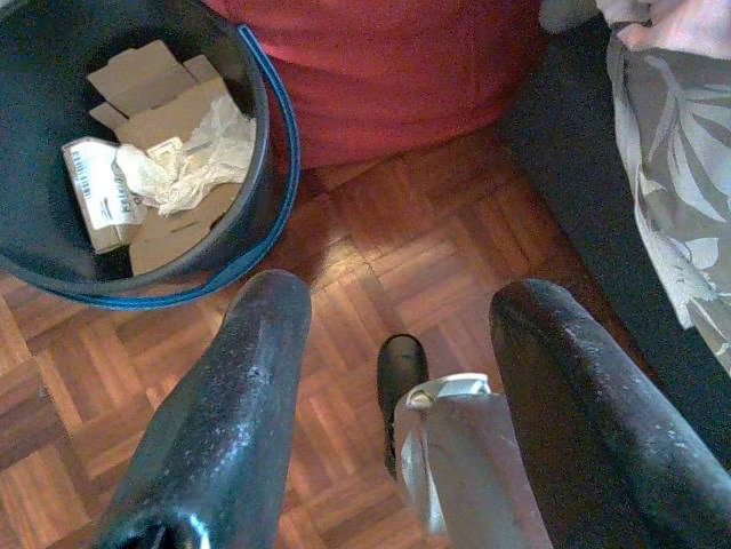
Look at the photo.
1. depth of point <344, 246> relative to point <665, 203>, how much more
Roughly is fine.
about 0.25 metres
2. depth of point <664, 204> relative to point <624, 406>, how much more
Roughly is fine.
about 0.35 metres
3. depth of point <81, 407> relative to point <501, 340>, how much more
Roughly is fine.
about 0.54 metres
4. What depth does the camera see point <322, 293> at? Roughly is fine.
about 0.66 metres
5. Distance between point <664, 204> and point <81, 407> please
Roughly is fine.
about 0.75 metres
